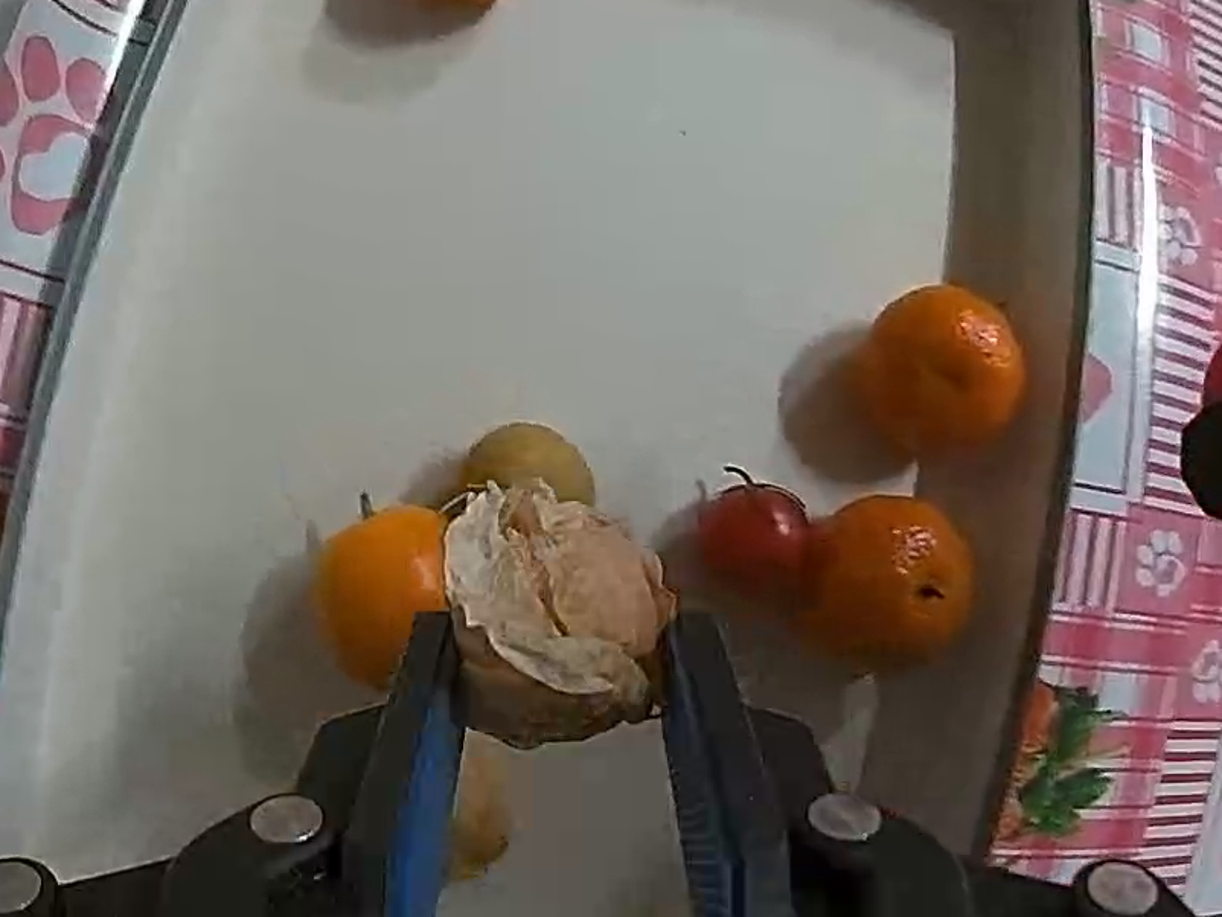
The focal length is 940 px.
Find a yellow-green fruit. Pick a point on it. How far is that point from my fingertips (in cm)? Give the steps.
Where the fingertips would meet: pixel (558, 650), depth ≈ 13.1 cm
Yellow-green fruit: pixel (518, 450), depth ≈ 17.7 cm
Ahead = object depth - fingertip depth = 17.7 - 13.1 = 4.6 cm
Right of the fingertips ≈ -0.8 cm
Down from the fingertips ≈ -2.7 cm
Distance = √(ahead² + right² + down²) = √(4.6² + (-0.8)² + (-2.7)²) = 5.4 cm
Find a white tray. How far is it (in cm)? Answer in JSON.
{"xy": [780, 86], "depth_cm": 21.5}
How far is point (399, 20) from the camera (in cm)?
20.9
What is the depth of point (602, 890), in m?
0.189
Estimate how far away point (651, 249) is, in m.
0.207
